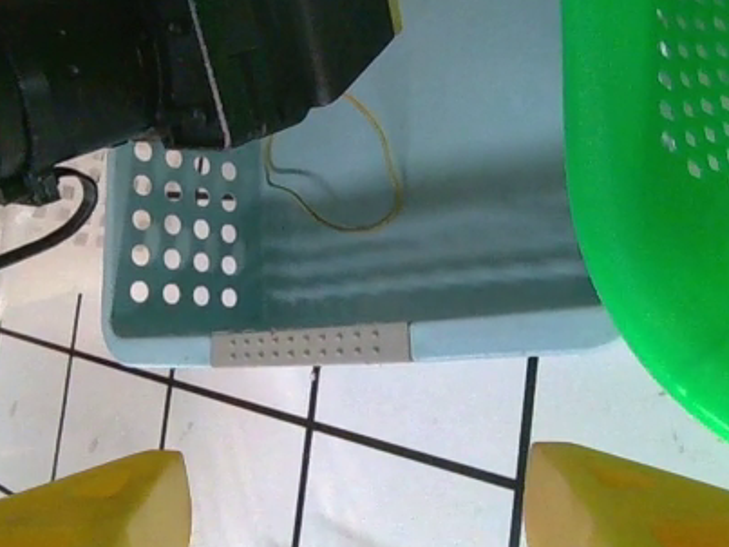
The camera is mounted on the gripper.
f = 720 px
### Is a rightward move of the light blue basket located at <216, 261> required to bring it in line with the stationary gripper?
Yes.

### Moving forward 40 centimeters, would the gripper's fingertips stop short of the light blue basket located at <216, 261>?
No.

